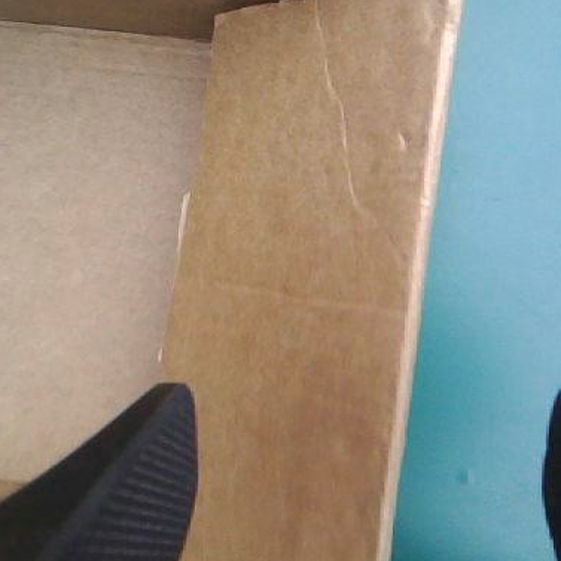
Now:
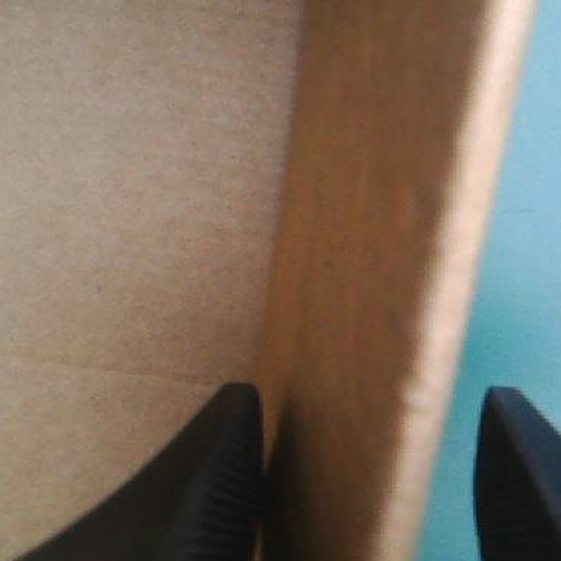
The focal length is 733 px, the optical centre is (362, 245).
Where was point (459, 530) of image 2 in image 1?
[465, 380]
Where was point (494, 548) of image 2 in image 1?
on the gripper
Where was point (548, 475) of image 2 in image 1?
on the gripper
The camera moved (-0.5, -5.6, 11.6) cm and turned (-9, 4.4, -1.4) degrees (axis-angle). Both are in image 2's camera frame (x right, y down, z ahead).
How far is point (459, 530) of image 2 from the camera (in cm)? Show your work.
Same point in image 1: (465, 380)
Lens distortion: small
Corrected for the turn = (465, 380) rotated by (9, -4.4, 1.4) degrees = (405, 264)
Disparity in y = 264 − 530 = -266 px
Pixels from centre = 264 − 245 = 19 px
Depth = (focal length × move down − pixels from centre × move ahead) ÷ disparity = (733 × (-5.6) − 19 × 11.6) ÷ (-266) = (-4104.8 − 220.4) ÷ (-266) = -4325.2 ÷ (-266) = 16.3 cm
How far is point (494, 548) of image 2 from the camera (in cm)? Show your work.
Same point in image 1: it moves with the camera, so can't triangulate
Estimated depth ≈ 10.8 cm
